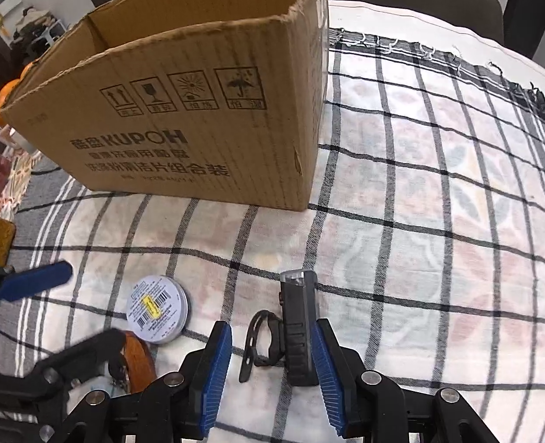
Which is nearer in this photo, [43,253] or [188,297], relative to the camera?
[188,297]

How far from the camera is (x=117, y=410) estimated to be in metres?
0.056

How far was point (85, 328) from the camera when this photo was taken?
187 mm

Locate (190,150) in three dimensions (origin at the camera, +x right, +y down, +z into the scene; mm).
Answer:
(-47, -42, 148)

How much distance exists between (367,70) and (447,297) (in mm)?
260

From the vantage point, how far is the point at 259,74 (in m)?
0.090

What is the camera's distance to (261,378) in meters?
0.158

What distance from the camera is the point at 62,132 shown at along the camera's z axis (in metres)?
0.139

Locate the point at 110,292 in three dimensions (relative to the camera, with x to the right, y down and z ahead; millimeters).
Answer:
(-141, 58, 198)

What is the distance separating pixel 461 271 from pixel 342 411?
0.165 m

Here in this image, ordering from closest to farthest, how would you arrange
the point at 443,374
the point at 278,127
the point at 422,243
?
the point at 278,127
the point at 443,374
the point at 422,243

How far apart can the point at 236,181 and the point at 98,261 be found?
156 mm

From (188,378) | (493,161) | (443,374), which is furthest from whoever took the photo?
(493,161)

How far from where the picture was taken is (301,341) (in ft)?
0.461

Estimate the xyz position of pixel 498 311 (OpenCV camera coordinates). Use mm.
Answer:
(180, 63, 149)

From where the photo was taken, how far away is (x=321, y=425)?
13.8 centimetres

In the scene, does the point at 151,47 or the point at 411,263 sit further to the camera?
the point at 411,263

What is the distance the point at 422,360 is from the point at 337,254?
9.8 cm

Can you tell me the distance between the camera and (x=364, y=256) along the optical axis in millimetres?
184

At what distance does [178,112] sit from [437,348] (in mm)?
214

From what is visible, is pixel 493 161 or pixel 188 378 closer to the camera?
pixel 188 378

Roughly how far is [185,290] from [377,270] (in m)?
0.141

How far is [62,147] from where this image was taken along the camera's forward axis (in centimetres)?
15.9
